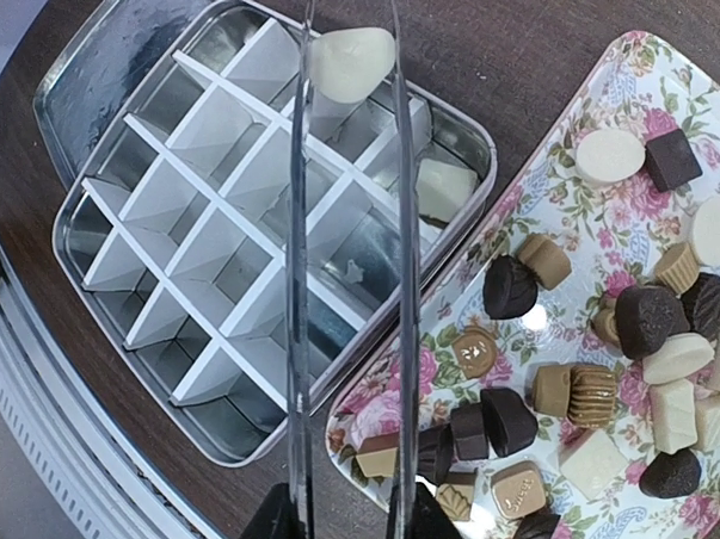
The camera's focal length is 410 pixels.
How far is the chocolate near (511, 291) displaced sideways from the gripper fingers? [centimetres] About 6.8 centimetres right, I think.
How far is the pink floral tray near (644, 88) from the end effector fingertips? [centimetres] My estimate: 24.6 centimetres.
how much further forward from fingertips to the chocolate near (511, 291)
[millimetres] Estimated 83 millimetres.
